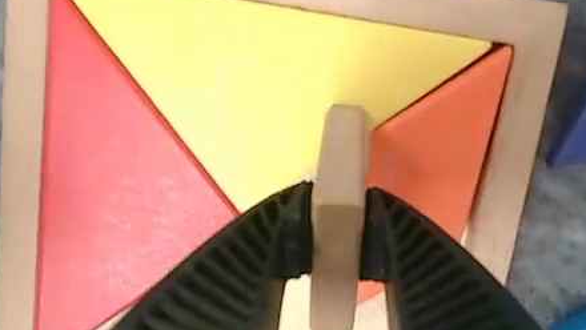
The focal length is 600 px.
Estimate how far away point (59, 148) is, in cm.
14.4
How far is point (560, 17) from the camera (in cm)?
13.0
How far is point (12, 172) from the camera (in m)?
0.15
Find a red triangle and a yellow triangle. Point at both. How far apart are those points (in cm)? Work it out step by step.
Red triangle: at (129, 202), depth ~ 14.5 cm
Yellow triangle: at (245, 76), depth ~ 13.7 cm
Difference in the image plane ~ 4.2 cm
Depth difference = 14.5 - 13.7 = 0.8 cm
Distance = sqrt(difference in the image plane**2 + depth difference**2) = sqrt(4.2**2 + 0.8**2) = 4.3 cm
